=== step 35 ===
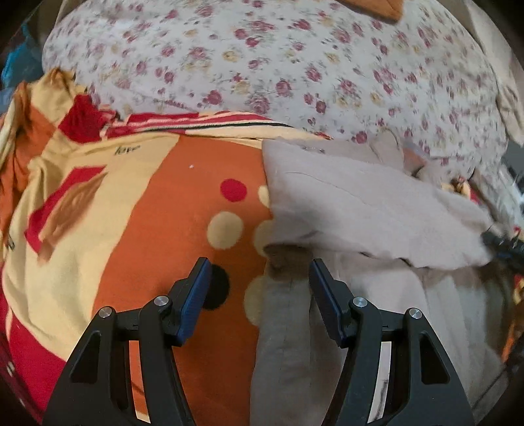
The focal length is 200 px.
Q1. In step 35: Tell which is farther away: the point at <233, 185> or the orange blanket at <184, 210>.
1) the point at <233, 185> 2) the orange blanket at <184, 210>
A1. 1) the point at <233, 185>

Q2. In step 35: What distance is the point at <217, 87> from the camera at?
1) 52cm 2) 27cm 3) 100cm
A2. 2) 27cm

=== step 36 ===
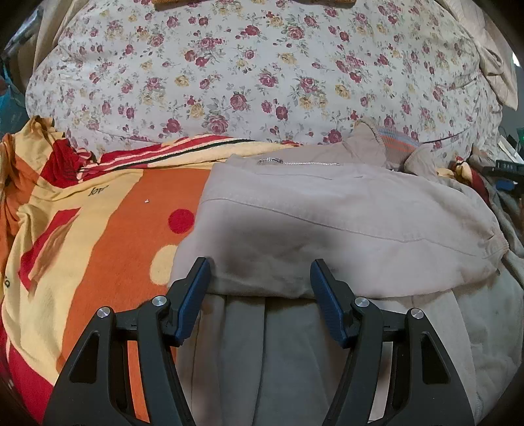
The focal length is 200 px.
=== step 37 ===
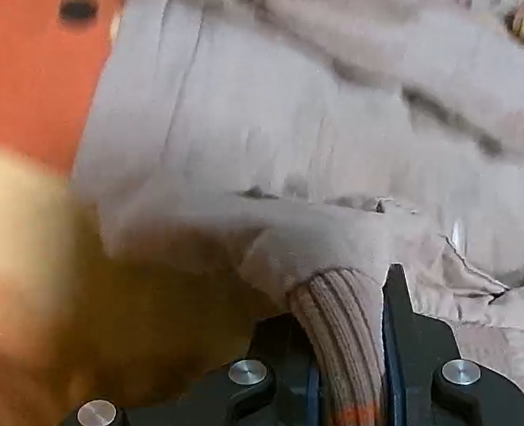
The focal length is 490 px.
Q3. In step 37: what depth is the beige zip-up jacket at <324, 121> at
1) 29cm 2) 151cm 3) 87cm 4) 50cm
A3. 1) 29cm

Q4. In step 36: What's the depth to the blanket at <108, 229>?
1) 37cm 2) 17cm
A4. 2) 17cm

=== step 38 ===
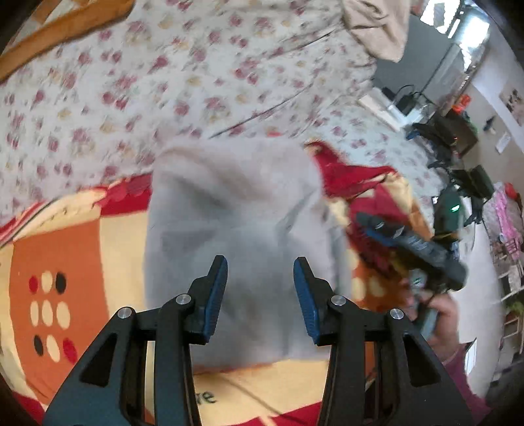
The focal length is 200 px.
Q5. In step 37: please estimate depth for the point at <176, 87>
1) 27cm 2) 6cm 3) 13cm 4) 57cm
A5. 1) 27cm

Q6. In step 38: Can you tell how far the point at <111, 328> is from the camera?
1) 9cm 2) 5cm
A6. 2) 5cm

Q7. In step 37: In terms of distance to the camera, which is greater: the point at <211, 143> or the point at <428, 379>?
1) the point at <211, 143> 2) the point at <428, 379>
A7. 1) the point at <211, 143>

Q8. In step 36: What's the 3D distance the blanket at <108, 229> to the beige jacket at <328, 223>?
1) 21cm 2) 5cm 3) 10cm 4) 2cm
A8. 1) 21cm

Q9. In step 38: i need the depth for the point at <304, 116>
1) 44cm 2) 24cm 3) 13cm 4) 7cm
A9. 1) 44cm

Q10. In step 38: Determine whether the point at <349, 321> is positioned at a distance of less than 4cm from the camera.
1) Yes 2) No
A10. 2) No

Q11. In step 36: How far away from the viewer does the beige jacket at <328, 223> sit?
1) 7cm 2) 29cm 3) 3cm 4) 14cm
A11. 4) 14cm

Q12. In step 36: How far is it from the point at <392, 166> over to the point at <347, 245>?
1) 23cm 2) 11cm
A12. 1) 23cm

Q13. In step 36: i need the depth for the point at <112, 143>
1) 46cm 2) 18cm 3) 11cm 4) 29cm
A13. 4) 29cm

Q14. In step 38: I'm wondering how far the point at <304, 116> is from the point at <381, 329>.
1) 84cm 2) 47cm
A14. 2) 47cm

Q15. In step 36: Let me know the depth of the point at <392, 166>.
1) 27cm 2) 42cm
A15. 1) 27cm

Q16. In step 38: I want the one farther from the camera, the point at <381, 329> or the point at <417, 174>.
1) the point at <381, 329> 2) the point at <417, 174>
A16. 2) the point at <417, 174>

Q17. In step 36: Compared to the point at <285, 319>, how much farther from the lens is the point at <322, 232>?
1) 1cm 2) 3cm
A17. 2) 3cm

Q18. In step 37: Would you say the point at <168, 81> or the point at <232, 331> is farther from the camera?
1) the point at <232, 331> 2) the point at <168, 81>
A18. 2) the point at <168, 81>

